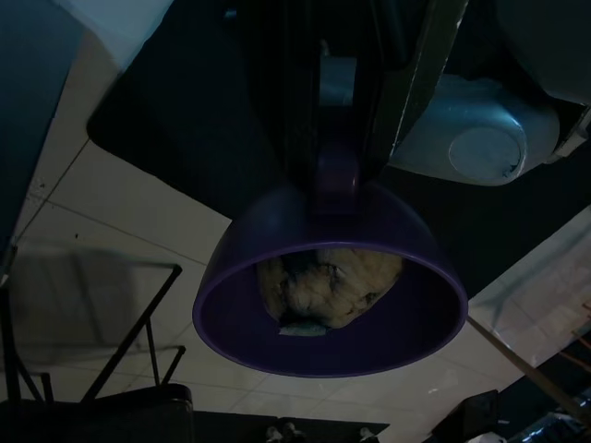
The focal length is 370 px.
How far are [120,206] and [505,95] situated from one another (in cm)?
79.7

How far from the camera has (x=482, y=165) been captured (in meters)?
0.295

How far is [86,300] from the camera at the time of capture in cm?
95.8

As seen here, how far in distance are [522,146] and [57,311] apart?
107.6 centimetres

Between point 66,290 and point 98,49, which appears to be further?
point 66,290

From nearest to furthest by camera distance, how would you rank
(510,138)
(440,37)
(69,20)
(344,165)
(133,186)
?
(440,37) → (344,165) → (510,138) → (69,20) → (133,186)

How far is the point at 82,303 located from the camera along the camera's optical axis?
961 millimetres

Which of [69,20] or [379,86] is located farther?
[69,20]

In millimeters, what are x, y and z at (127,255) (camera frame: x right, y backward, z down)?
(-419, -922, 69)

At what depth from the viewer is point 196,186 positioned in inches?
34.28

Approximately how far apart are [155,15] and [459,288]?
714 millimetres

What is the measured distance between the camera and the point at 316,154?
0.081 meters

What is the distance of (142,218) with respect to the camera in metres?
0.876

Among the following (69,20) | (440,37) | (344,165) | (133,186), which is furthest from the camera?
(133,186)

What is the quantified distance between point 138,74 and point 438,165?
604 mm

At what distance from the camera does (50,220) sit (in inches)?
32.06

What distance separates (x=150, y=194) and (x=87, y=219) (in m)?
0.156

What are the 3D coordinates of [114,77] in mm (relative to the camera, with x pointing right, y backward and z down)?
(-332, -673, -280)

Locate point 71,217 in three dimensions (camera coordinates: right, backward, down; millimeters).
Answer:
(-503, -825, -24)

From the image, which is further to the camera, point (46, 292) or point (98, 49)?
point (46, 292)

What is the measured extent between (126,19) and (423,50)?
71.9cm

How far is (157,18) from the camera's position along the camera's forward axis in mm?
638

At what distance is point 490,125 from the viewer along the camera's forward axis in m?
0.276
